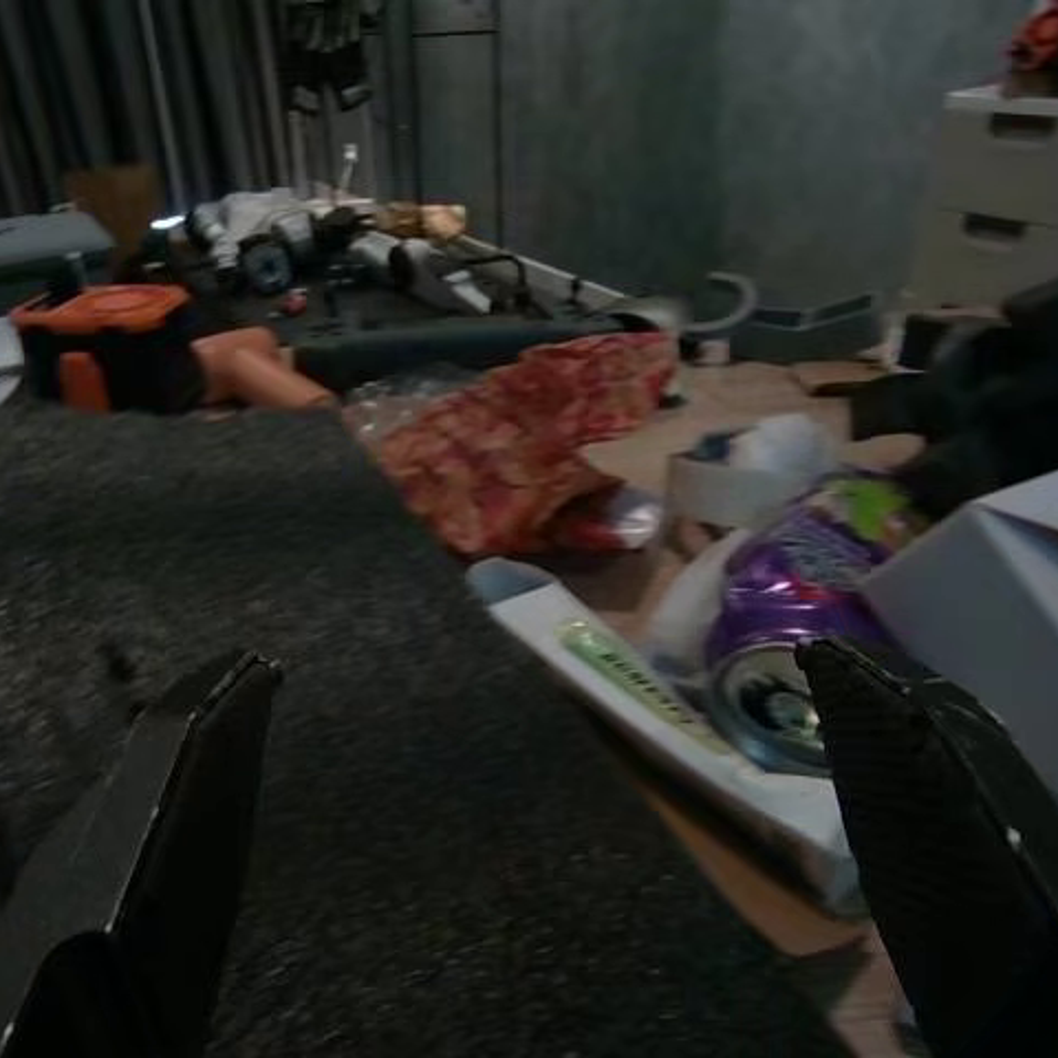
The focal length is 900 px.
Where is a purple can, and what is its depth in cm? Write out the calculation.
Position in the image: (792, 578)
Endpoints: (724, 595), (887, 640)
Apparent size = sqrt((887 - 724)**2 + (640 - 595)**2) = 169 px
Actual size ~ 4.7 cm
Depth = focal length * actual size / apparent size = 900 * 4.7 / 169 = 25.0 cm
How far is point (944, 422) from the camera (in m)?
0.294
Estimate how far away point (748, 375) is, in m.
0.555
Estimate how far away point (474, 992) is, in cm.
16.7
